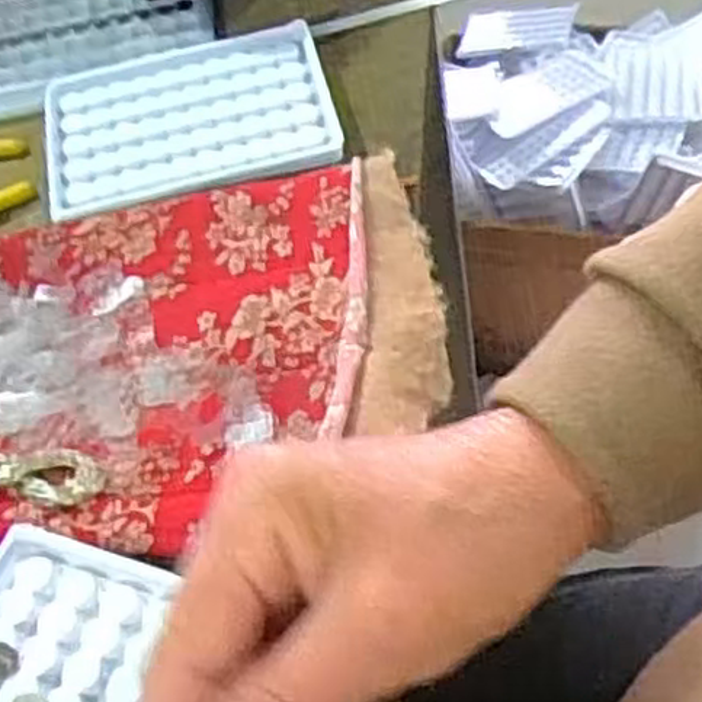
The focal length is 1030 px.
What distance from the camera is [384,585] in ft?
0.751

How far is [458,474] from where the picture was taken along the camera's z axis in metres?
0.243

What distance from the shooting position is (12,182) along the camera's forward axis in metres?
0.481

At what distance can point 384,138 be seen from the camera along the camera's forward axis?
1.539 feet

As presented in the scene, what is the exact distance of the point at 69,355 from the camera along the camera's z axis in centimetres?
39.8

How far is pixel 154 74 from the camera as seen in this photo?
0.495 meters

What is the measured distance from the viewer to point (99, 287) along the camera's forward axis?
0.417 meters

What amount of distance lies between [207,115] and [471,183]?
540 millimetres

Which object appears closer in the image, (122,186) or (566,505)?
(566,505)

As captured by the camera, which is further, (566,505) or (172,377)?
(172,377)

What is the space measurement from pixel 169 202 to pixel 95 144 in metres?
0.061

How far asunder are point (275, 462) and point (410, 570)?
1.60 inches

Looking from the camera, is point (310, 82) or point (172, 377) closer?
point (172, 377)

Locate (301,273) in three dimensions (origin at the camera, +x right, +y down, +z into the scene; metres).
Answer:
(-0.019, -0.030, 0.402)

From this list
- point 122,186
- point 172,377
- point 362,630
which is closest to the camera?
point 362,630

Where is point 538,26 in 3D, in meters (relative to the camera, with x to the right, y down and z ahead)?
(0.206, -0.356, 1.117)

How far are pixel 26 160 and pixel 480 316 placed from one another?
0.639m

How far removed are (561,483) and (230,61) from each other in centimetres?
31.4

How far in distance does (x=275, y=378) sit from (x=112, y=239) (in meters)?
0.105

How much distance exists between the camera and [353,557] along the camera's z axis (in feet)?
0.758

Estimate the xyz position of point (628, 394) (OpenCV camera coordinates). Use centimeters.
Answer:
(6.9, 1.1, 25.4)

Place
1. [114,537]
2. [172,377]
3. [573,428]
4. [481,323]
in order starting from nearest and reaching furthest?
[573,428], [114,537], [172,377], [481,323]

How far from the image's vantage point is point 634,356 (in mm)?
258
